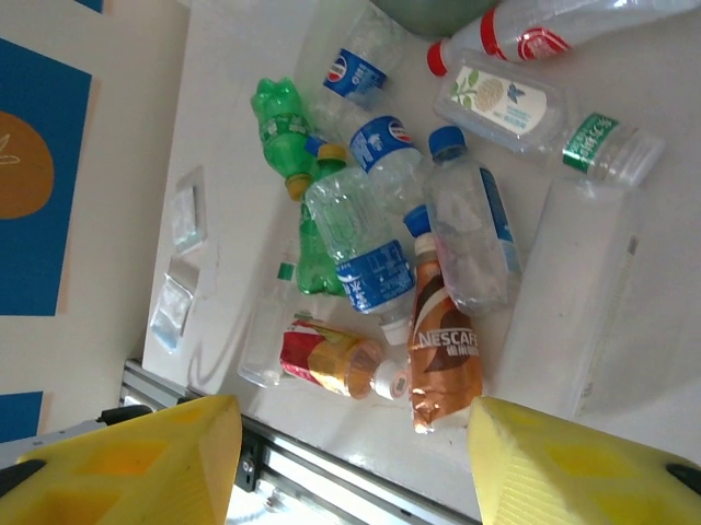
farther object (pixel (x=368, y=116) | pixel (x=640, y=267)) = pixel (x=368, y=116)
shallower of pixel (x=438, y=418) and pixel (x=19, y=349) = pixel (x=438, y=418)
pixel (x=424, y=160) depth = 39 centimetres
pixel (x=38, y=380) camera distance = 69 centimetres
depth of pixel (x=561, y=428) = 8 centimetres
